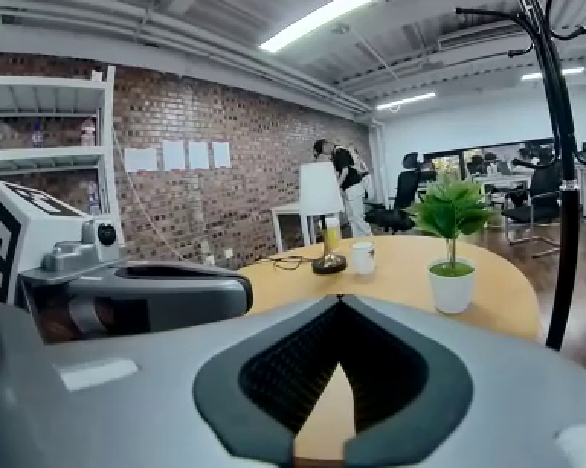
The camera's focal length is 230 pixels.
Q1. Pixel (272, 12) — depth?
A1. 1.91 m

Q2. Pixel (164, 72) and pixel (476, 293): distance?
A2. 3.02 m

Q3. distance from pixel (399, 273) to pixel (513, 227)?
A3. 3.39 m

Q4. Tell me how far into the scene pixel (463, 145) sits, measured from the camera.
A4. 4.01 m

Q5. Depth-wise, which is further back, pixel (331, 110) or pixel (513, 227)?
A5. pixel (331, 110)

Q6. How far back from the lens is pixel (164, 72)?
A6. 2.01 m

